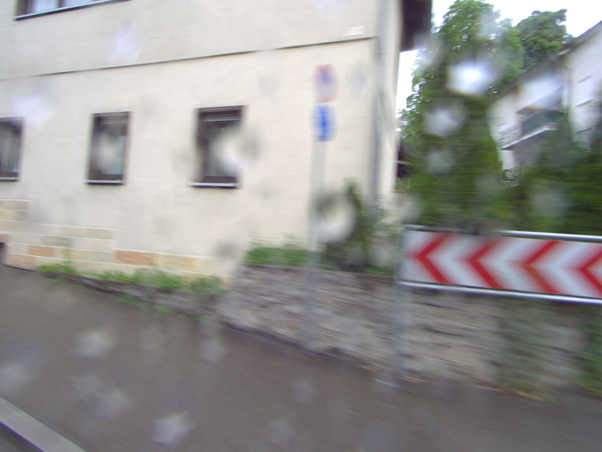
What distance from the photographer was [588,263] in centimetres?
359

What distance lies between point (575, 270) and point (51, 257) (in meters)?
7.93

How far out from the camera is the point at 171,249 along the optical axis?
6029 millimetres

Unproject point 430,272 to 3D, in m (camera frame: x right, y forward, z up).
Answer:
(1.32, 3.81, -0.46)

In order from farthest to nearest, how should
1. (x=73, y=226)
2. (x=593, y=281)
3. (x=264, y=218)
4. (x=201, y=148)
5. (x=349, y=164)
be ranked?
1. (x=73, y=226)
2. (x=201, y=148)
3. (x=264, y=218)
4. (x=349, y=164)
5. (x=593, y=281)

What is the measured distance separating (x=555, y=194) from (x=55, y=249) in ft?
30.3

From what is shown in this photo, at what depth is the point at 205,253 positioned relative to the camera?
19.2 ft

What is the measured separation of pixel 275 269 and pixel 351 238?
1.09m

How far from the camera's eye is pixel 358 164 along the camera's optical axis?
5206mm

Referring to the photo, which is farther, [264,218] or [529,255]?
[264,218]

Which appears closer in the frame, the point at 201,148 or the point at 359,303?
the point at 359,303

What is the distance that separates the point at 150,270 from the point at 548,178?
737 cm

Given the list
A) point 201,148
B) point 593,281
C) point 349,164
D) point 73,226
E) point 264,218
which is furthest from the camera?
point 73,226

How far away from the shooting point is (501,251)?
3709mm

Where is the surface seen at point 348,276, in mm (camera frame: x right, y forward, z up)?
(555, 4327, -565)

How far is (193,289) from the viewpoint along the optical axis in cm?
520

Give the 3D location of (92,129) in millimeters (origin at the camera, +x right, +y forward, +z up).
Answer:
(-3818, 6750, 1704)

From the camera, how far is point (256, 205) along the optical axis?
18.5ft

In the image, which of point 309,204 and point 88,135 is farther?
point 88,135

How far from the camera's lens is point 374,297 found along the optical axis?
3.99m

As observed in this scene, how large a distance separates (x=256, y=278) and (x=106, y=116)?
4.36 meters

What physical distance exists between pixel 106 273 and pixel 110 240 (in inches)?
22.1

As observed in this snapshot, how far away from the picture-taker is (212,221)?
585cm
